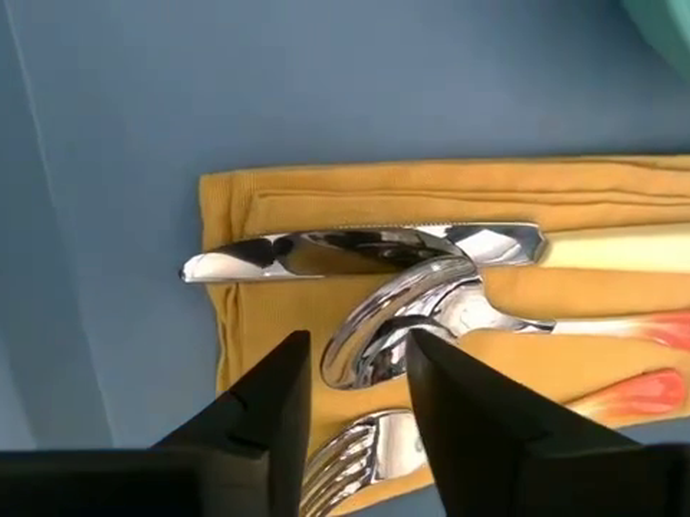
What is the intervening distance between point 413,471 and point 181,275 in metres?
0.099

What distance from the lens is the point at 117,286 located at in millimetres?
97

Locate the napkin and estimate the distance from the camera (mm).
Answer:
[281,203], 96 mm

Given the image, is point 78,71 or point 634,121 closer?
point 78,71

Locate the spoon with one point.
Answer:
(401,323)

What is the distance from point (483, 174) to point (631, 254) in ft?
0.215

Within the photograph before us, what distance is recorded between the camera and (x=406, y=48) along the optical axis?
4.10 inches

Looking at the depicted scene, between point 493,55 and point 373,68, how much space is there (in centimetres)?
3.2

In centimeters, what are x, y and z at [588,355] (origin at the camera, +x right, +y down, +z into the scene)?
(8.5, 3.4, 16.8)

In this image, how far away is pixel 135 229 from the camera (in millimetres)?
94

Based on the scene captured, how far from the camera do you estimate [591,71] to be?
0.421 ft

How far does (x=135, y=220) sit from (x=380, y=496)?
11.2 centimetres

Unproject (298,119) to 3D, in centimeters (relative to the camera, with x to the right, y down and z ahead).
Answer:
(-1.0, -3.0, 10.0)

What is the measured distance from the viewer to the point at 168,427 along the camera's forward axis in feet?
0.381

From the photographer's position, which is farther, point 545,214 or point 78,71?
point 545,214

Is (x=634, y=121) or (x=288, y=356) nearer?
(x=288, y=356)

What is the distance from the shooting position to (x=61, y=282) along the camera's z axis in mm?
91

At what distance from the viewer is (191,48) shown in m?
0.086

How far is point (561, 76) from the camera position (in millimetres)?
125

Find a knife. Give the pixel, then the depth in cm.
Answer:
(423, 249), 11.6 cm
